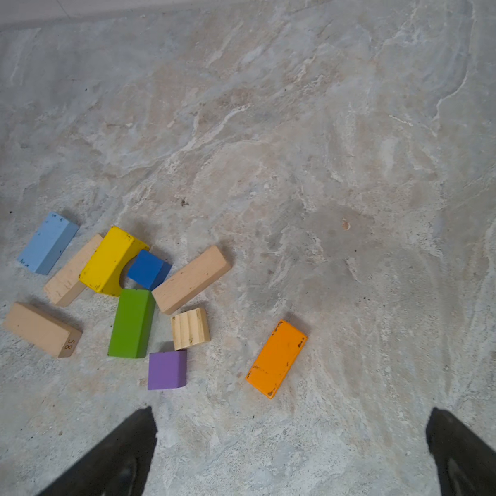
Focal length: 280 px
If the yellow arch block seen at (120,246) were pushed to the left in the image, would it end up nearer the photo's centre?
no
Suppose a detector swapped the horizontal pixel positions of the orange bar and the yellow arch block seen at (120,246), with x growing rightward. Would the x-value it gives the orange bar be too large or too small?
too small
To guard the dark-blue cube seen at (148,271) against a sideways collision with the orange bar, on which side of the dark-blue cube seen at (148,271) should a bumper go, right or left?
right
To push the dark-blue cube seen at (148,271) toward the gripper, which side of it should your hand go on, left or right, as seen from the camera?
left
